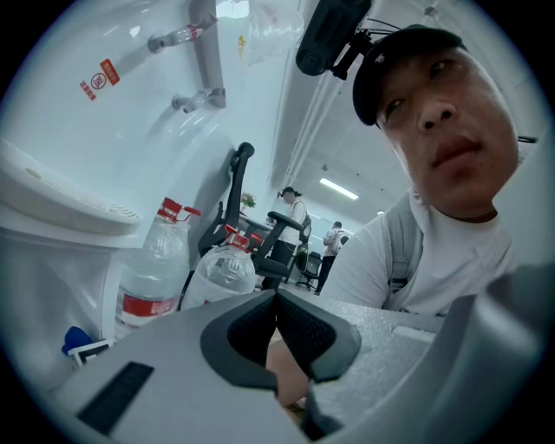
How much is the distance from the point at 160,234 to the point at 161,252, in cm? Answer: roughly 4.9 centimetres
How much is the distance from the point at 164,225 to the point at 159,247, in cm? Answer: roughly 6.3 centimetres
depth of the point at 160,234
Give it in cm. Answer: roughly 28.4 centimetres
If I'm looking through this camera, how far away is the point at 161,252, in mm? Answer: roughly 277 millimetres
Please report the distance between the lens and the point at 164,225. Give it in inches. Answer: roughly 11.8 inches
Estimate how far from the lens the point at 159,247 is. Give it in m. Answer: roughly 0.272 metres
